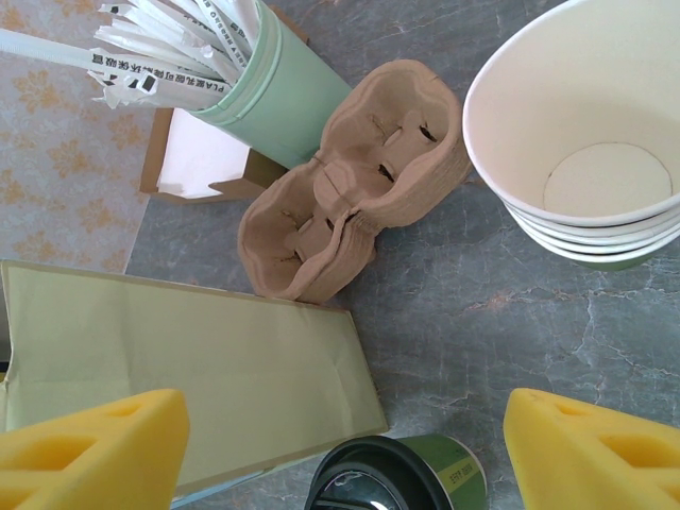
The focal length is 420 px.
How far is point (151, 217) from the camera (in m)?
0.623
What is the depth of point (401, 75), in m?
0.308
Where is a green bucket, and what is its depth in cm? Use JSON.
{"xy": [277, 108], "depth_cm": 33.1}
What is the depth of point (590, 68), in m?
0.174
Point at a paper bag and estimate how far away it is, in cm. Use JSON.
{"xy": [272, 376], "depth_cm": 26.2}
